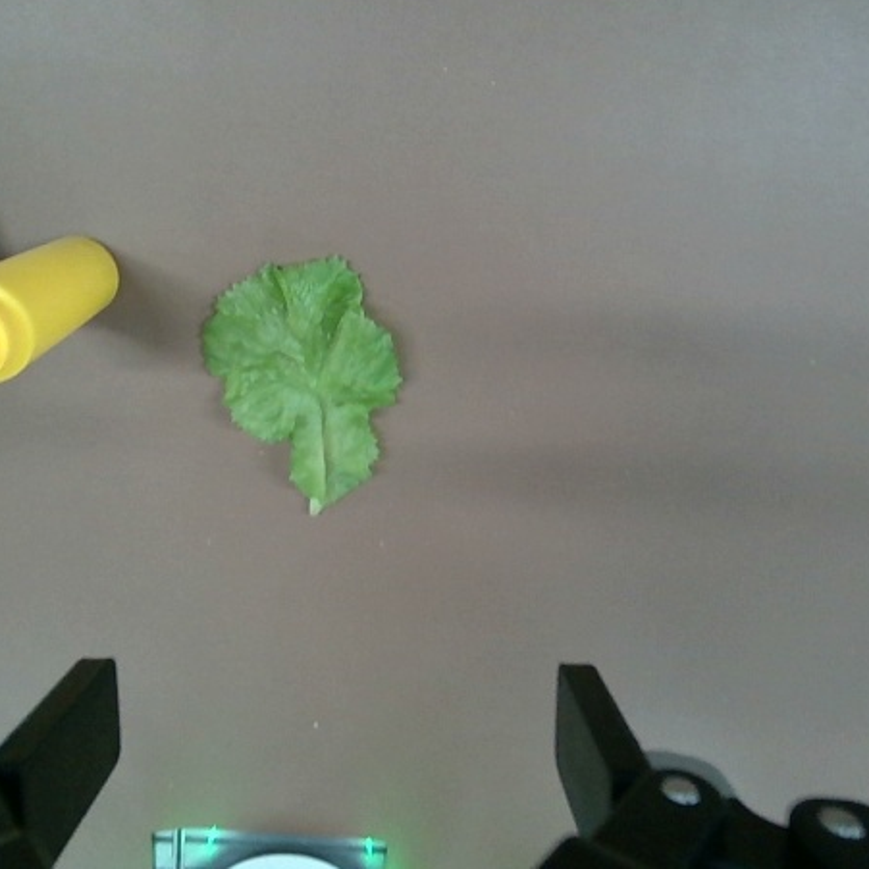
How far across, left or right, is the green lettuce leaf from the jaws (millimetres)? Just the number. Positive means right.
-44

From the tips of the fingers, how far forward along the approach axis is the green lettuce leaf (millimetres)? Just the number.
310

